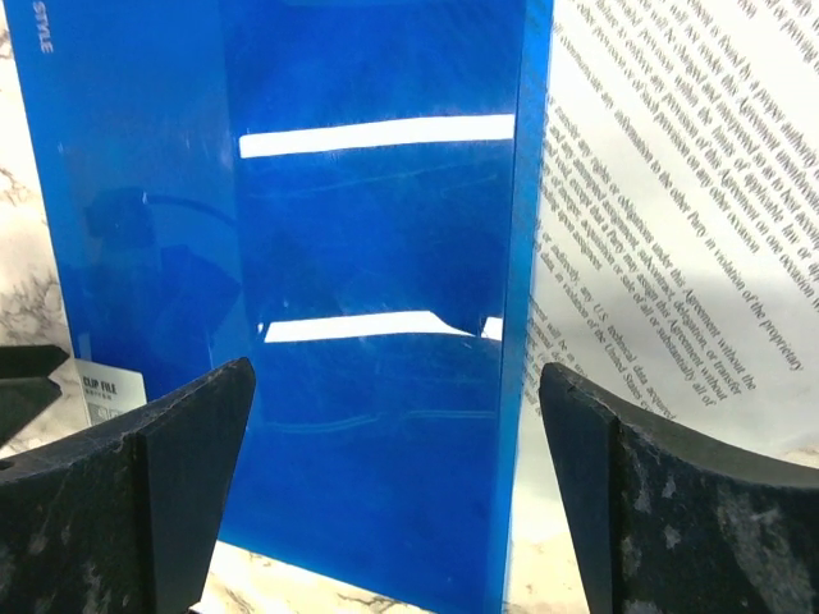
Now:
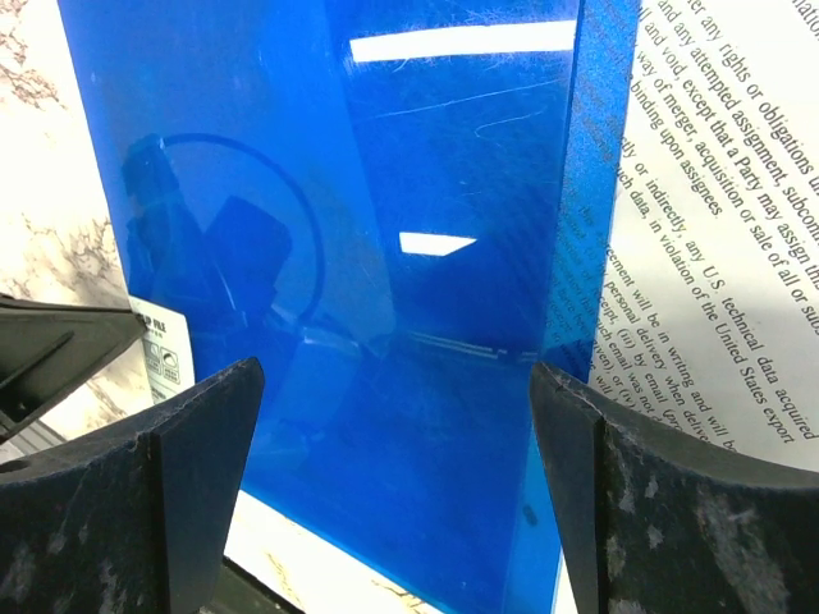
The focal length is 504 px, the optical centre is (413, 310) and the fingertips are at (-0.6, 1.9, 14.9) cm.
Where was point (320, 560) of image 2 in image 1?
[285, 586]
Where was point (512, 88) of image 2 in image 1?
[469, 161]
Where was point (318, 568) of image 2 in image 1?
[282, 595]
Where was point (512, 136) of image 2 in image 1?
[471, 195]
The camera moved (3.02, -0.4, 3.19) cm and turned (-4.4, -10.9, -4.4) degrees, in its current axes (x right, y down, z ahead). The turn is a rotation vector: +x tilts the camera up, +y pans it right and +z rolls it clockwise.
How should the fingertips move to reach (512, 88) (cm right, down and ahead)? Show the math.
Match in image 1: (469, 161)
Lens distortion: small
Corrected for the turn = (469, 161) rotated by (4.4, 10.9, 4.4) degrees = (586, 119)
Shift in x = 586 - 512 = 74 px
Pixels from centre = 586 - 413 = 173 px
Depth = (focal length * move right - pixels from centre * move ahead) / shift = (504 * 3.02 - 173 * 3.19) / 74 = (1522.08 - 551.87) / 74 = 970.21 / 74 = 13.1 cm
Right of the camera = (x - centre x) * depth / focal length = (512 - 413) * 13.1 / 504 = 2.6 cm
Down from the camera = (y - centre y) * depth / focal length = (88 - 310) * 13.1 / 504 = -5.8 cm
From the fingertips = (right, down, depth) - fingertips = (2.6, -5.8, 13.1) - (-0.6, 1.9, 14.9) = (3.2, -7.7, -1.8) cm
If I closed now, would that point be between the fingertips? no
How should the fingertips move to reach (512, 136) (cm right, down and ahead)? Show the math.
Match in image 1: (471, 195)
Lens distortion: small
Corrected for the turn = (471, 195) rotated by (4.4, 10.9, 4.4) degrees = (585, 156)
Shift in x = 585 - 512 = 73 px
Pixels from centre = 585 - 413 = 172 px
Depth = (focal length * move right - pixels from centre * move ahead) / shift = (504 * 3.02 - 172 * 3.19) / 73 = (1522.08 - 548.68) / 73 = 973.4 / 73 = 13.3 cm
Right of the camera = (x - centre x) * depth / focal length = (512 - 413) * 13.3 / 504 = 2.6 cm
Down from the camera = (y - centre y) * depth / focal length = (136 - 310) * 13.3 / 504 = -4.6 cm
From the fingertips = (right, down, depth) - fingertips = (2.6, -4.6, 13.3) - (-0.6, 1.9, 14.9) = (3.2, -6.5, -1.6) cm
If I closed now, would that point be between the fingertips? no
